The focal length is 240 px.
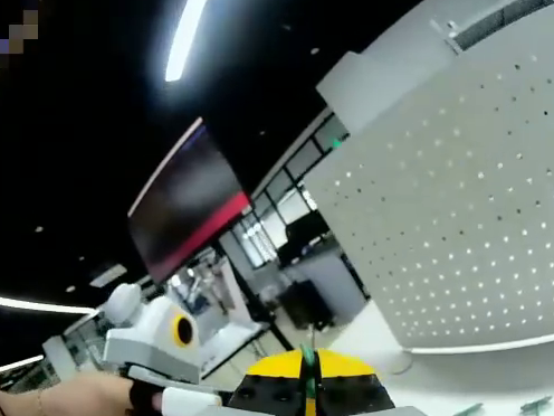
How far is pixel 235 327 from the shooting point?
0.860 m

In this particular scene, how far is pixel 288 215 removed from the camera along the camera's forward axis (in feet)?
17.562

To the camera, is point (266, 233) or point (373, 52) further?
point (266, 233)

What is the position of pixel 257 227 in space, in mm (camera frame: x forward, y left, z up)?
(5870, 487, -479)

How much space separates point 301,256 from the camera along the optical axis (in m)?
2.911

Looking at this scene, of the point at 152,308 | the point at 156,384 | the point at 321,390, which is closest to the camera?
the point at 321,390

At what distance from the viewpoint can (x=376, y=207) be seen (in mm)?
293

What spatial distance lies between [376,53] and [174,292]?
5.728 meters

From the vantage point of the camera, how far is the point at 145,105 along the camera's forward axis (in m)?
1.994

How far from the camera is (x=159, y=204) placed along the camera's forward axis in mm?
794

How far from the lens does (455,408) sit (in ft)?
0.492

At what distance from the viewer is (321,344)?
6.934ft

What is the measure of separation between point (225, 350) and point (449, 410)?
673mm

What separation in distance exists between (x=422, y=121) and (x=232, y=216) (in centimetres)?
54.4

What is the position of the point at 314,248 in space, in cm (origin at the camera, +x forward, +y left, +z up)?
(290.7, -46.6, -50.9)

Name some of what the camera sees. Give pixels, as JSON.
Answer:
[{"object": "green hook", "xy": [307, 368]}]

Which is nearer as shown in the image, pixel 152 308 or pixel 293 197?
pixel 152 308

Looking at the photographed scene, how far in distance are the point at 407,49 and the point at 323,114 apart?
1.940 m
